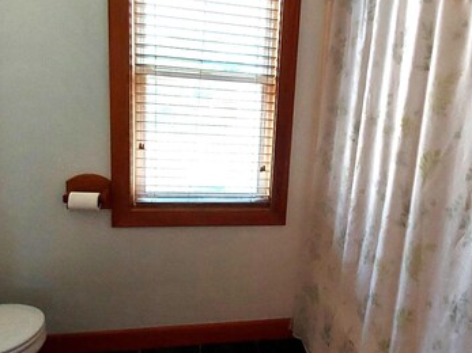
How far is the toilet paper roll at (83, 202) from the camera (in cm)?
159.9
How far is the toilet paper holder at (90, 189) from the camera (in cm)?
164.2
